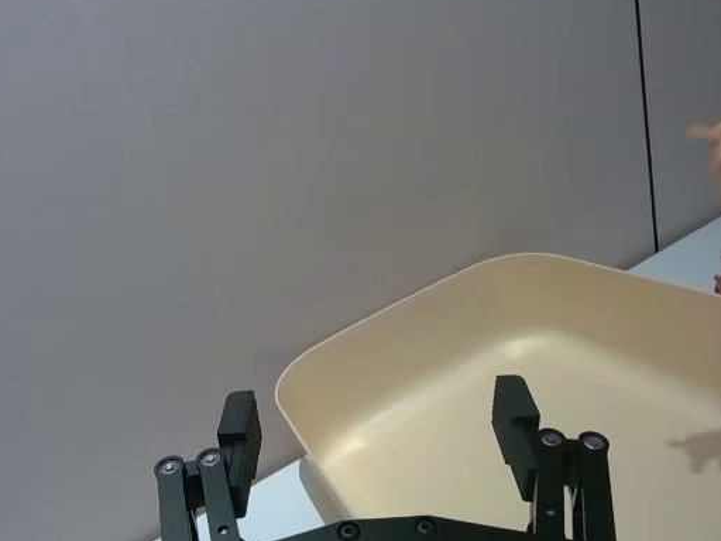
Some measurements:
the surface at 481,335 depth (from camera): 46.0 cm
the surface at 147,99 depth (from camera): 31.2 cm
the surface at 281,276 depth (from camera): 37.7 cm
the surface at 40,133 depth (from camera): 28.9 cm
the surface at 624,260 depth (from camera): 55.7 cm
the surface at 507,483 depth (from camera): 33.1 cm
